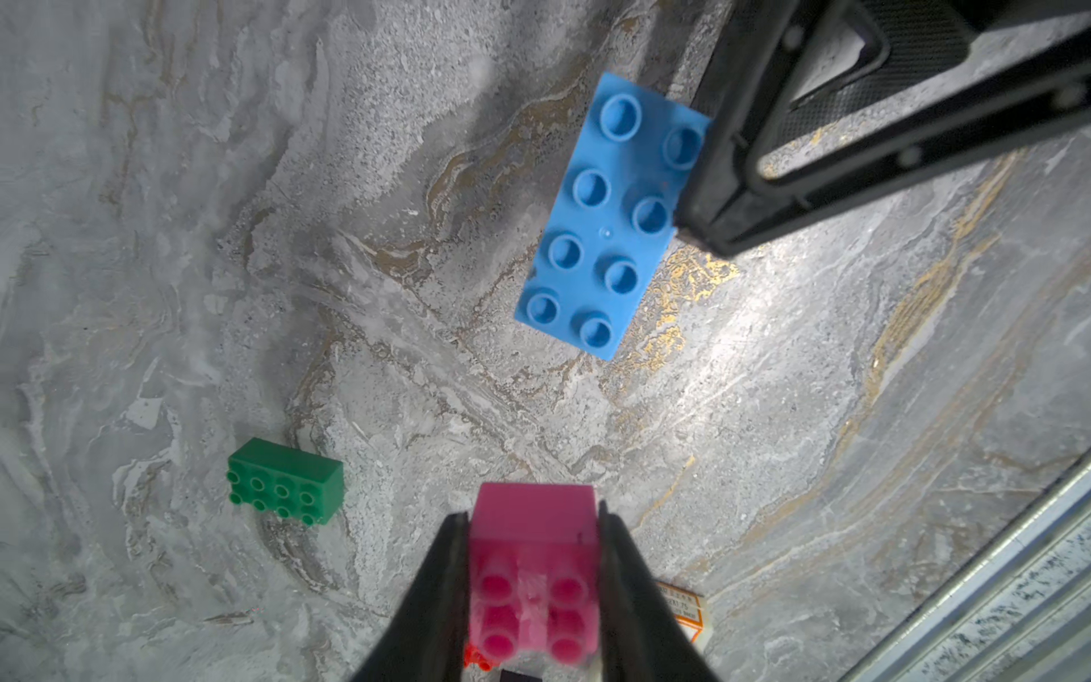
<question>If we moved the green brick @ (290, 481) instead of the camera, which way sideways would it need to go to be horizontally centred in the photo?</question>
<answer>right</answer>
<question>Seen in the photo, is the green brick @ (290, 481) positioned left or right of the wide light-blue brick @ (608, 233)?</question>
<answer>left</answer>
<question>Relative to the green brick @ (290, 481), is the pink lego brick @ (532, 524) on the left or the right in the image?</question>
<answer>right</answer>
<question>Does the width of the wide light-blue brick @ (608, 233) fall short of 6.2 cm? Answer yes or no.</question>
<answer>yes</answer>
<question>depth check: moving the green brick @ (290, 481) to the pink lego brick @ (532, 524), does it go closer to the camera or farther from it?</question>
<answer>closer</answer>
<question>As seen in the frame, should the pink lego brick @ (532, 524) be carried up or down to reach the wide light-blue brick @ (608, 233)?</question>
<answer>up</answer>
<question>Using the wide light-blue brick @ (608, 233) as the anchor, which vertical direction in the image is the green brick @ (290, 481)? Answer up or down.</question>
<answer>down</answer>
